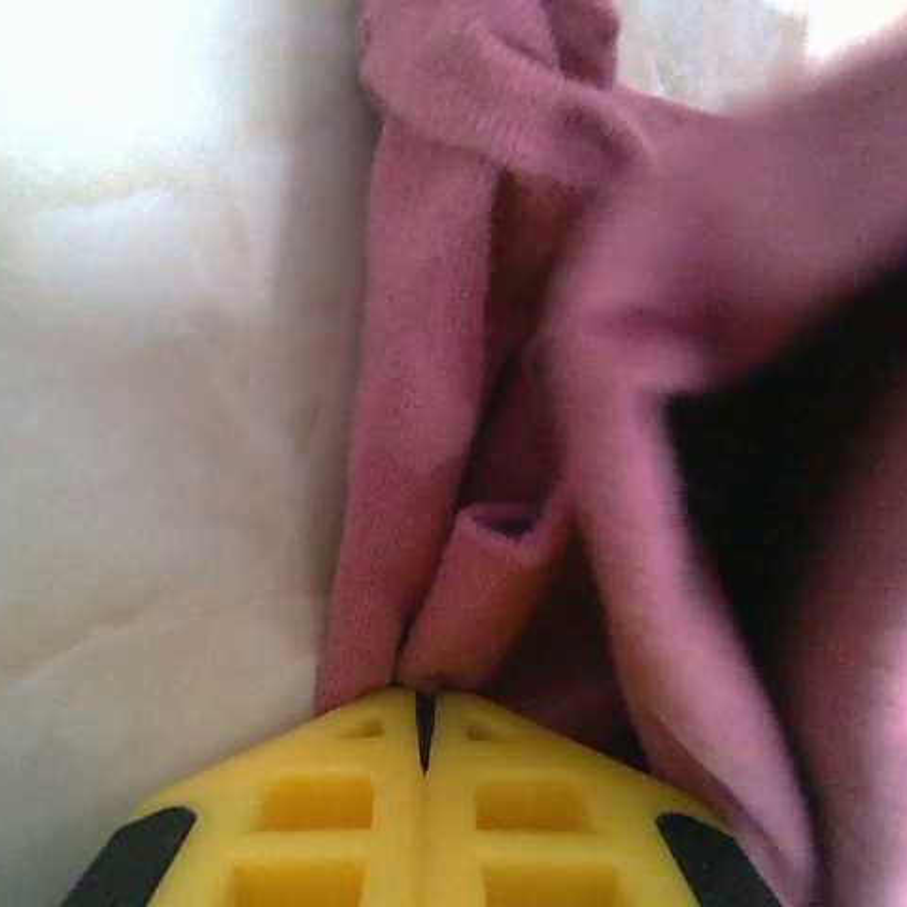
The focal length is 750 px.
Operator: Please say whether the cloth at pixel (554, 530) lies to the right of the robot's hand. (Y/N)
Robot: Y
